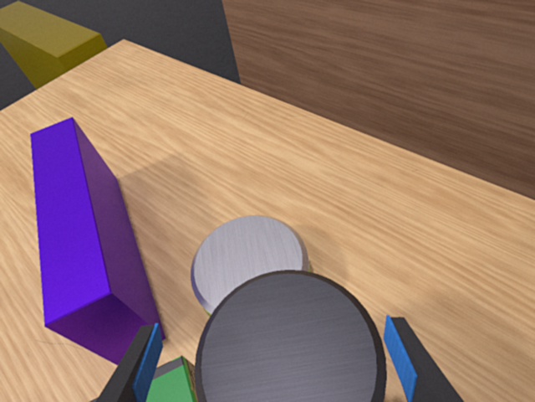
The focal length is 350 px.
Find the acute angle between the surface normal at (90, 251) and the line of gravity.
0°
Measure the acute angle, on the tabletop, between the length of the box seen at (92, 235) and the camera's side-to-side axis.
63°
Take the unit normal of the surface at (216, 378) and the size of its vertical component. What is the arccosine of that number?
0°
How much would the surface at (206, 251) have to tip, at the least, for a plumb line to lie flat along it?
90°
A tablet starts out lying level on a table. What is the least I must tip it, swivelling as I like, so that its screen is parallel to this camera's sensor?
39°
